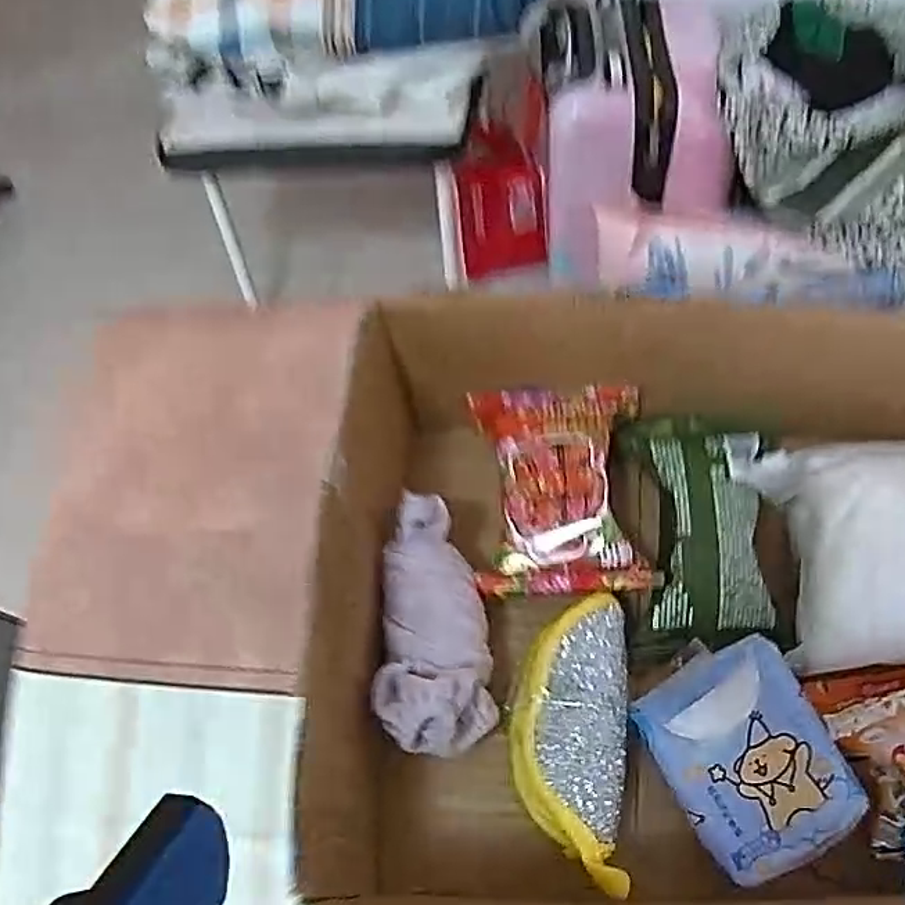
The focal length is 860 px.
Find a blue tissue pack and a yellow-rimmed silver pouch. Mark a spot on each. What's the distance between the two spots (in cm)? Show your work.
Blue tissue pack: at (749, 762), depth: about 31.7 cm
Yellow-rimmed silver pouch: at (575, 735), depth: about 31.9 cm
Difference in the image plane: about 6.8 cm
Depth difference = 31.9 - 31.7 = 0.2 cm
Straight-line distance = sqrt(difference in the image plane^2 + depth difference^2) = sqrt(6.8^2 + 0.2^2) = 6.8 cm
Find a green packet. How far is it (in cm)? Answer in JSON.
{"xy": [707, 527], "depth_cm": 34.6}
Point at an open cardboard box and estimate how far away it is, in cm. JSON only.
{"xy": [340, 665], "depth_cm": 30.2}
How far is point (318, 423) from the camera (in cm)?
41.6
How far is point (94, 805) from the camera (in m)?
0.344
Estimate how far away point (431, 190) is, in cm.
135.4
